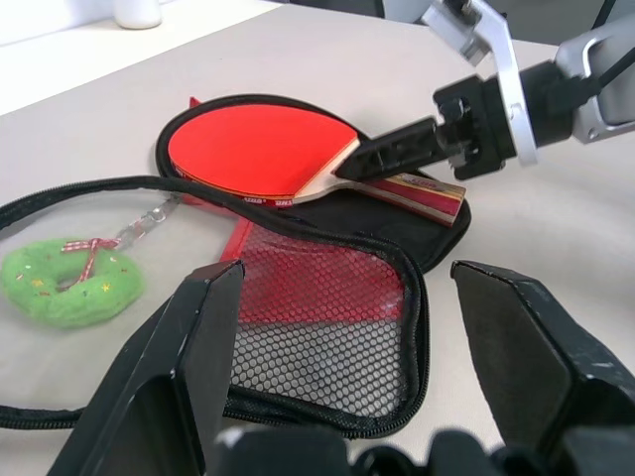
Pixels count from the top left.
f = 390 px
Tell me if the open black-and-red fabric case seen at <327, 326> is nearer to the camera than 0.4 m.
yes
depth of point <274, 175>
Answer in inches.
Its depth is about 11.8 in.
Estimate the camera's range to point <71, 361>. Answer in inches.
7.7 in or so.
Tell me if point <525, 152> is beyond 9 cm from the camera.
yes
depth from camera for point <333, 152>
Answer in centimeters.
Roughly 32.5 cm from the viewpoint.
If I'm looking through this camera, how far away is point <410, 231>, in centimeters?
It's about 26.9 cm away.
